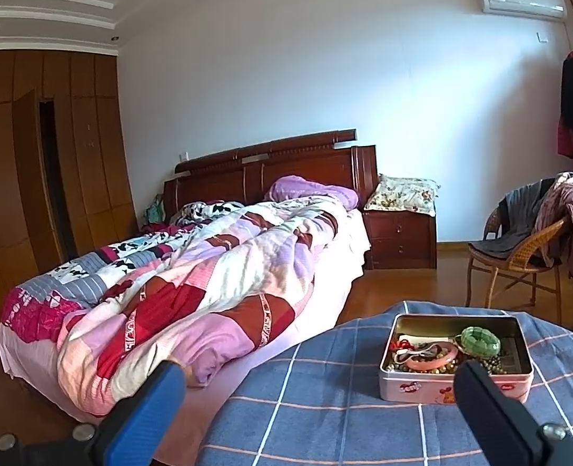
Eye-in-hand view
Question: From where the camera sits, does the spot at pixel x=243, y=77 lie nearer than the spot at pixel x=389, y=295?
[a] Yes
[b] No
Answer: b

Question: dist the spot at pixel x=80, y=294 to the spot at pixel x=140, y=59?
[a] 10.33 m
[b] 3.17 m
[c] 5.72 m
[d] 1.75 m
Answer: b

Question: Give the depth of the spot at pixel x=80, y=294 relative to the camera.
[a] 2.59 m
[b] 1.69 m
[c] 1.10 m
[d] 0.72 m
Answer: c

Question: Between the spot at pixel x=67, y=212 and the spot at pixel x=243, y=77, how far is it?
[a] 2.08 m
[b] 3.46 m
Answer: a

